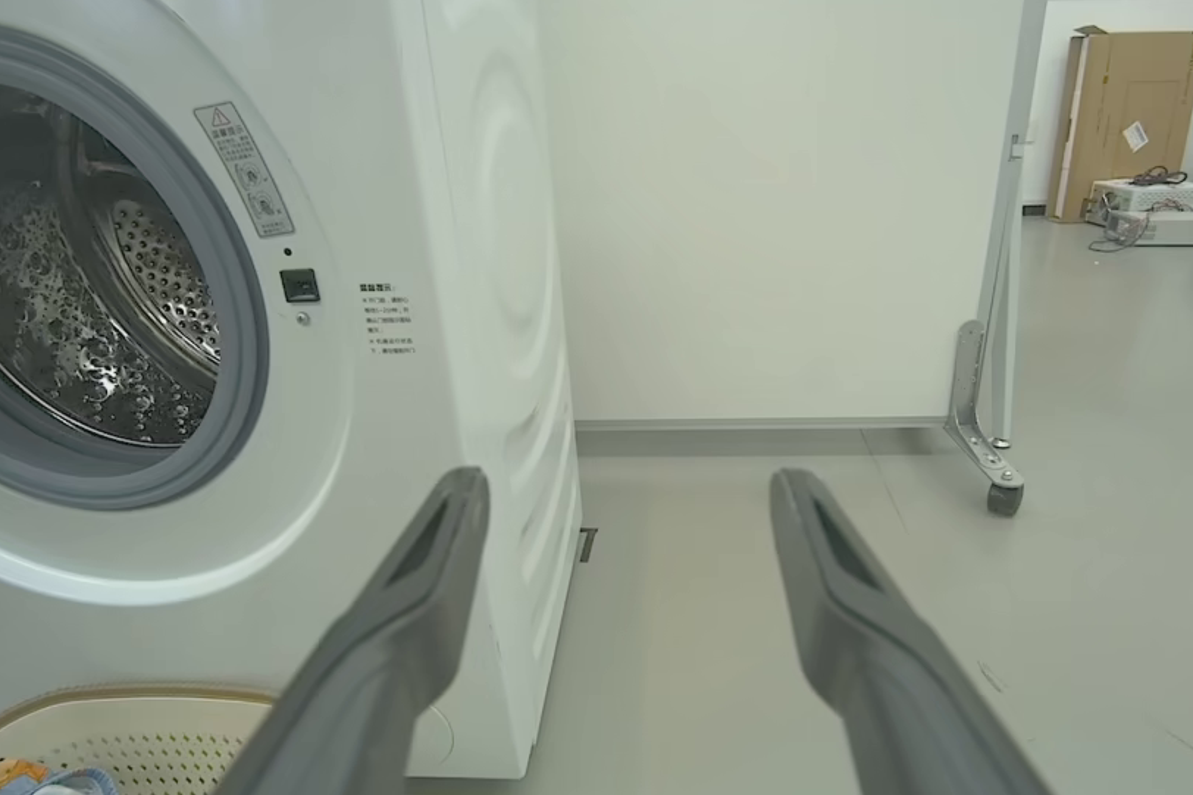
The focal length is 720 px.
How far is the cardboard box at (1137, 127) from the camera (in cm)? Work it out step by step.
Actual size ~ 44.9 cm
Opposite edges: (1061, 116), (1186, 135)
Apparent size = sqrt((1186 - 1061)**2 + (135 - 116)**2) = 126 px
Depth = focal length * actual size / apparent size = 720 * 44.9 / 126 = 256.6 cm
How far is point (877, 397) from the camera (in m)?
1.086
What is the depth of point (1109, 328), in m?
1.638
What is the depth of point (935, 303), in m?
1.011
